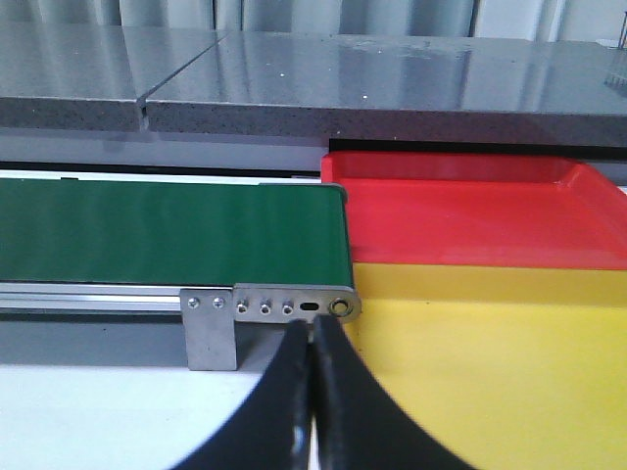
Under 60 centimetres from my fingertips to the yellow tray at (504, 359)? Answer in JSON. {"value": true}
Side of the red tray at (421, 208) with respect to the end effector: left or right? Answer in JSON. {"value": "right"}
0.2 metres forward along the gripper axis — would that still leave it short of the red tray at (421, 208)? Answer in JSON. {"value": true}
